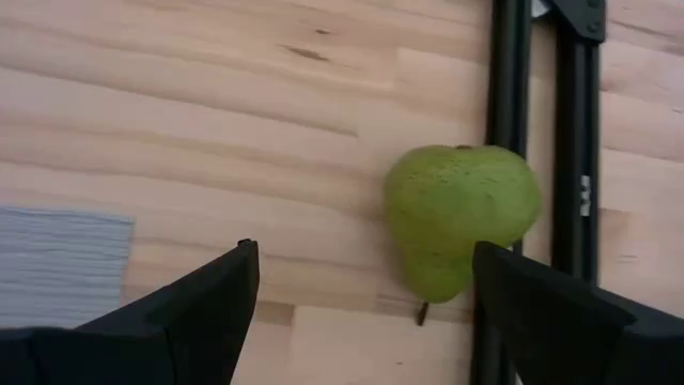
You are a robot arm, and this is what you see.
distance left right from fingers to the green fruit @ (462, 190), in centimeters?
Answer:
4.9 cm right.
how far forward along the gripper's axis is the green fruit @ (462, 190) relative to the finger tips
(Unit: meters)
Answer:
Around 0.063 m.
